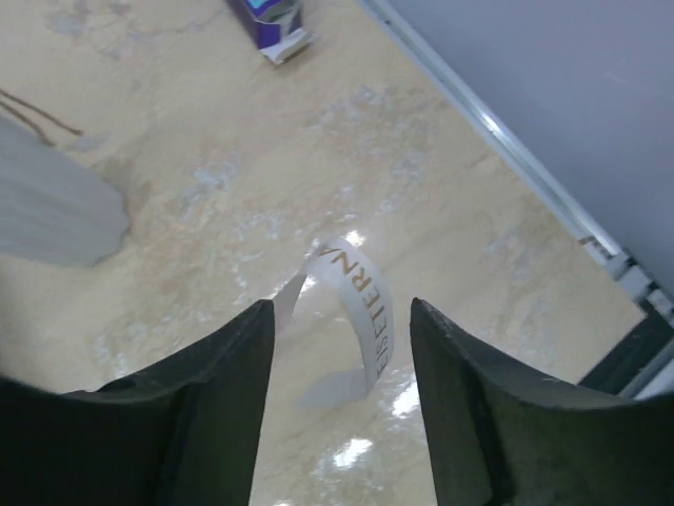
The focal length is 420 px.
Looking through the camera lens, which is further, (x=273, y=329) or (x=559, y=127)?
(x=559, y=127)

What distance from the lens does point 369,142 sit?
379 mm

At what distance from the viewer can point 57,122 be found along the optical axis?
37.4 cm

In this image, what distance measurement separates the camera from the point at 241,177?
370 millimetres

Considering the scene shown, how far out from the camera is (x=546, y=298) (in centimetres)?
36.0

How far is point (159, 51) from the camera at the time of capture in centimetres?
38.8

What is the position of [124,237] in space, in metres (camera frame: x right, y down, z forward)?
(-0.192, -0.019, 0.358)

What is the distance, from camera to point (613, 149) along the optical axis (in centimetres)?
34.7

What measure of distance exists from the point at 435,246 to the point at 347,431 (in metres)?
0.173

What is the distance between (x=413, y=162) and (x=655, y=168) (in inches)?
7.64

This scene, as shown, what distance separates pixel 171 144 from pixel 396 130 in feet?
0.675

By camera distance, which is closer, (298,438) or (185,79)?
(298,438)

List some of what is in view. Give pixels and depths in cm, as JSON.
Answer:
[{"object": "purple box", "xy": [269, 18], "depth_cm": 35.9}]

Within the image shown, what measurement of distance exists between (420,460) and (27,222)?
328 millimetres

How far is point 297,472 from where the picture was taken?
0.331 metres

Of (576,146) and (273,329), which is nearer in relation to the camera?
(273,329)

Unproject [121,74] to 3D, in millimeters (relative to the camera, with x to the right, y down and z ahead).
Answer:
(-210, -173, 383)

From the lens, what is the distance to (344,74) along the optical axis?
1.279ft
